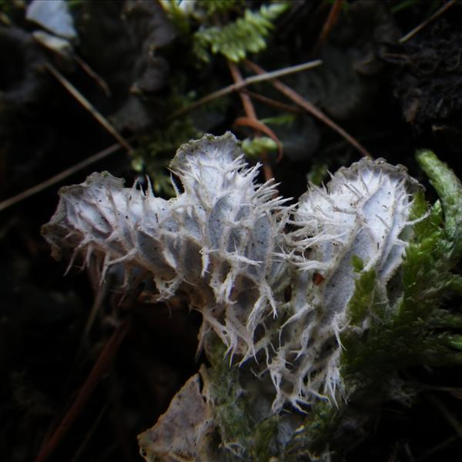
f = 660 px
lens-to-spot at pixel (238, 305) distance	0.07 metres
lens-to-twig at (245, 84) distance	0.09 metres
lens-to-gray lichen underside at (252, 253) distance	0.07 metres
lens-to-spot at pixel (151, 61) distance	0.09 metres
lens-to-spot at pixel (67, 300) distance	0.10 metres
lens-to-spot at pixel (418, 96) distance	0.08 metres
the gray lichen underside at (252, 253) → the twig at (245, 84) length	0.03 metres
